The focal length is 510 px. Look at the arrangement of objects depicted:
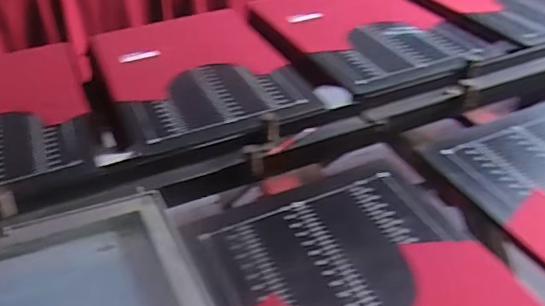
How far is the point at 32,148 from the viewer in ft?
3.097

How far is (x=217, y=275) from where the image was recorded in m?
0.693

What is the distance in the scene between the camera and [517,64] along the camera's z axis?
104.2 cm

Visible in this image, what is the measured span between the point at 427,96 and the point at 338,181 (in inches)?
11.84

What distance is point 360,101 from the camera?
1.017m

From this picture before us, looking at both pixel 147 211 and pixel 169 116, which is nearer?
pixel 147 211

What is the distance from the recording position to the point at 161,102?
1057 millimetres

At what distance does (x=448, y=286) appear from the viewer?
2.192 feet

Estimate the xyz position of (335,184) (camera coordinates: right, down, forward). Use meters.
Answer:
(0.102, 0.051, 0.843)

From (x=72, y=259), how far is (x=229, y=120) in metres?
0.413

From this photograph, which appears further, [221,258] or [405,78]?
[405,78]

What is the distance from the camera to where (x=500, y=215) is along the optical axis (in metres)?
0.798

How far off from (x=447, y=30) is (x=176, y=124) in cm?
73.5

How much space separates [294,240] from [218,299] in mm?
149

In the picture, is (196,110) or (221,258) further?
(196,110)

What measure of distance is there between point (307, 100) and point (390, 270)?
1.460ft

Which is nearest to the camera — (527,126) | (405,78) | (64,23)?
(527,126)

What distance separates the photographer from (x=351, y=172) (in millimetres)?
863

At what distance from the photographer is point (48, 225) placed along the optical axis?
2.280 ft

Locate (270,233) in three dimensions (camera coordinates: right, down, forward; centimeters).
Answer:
(-0.3, 12.0, 76.5)

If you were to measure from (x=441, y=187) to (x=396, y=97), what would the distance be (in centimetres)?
19.8

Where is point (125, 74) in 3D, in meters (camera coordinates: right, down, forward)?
(-0.345, -0.186, 1.195)

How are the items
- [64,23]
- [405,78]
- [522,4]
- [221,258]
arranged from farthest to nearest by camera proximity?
[64,23], [522,4], [405,78], [221,258]
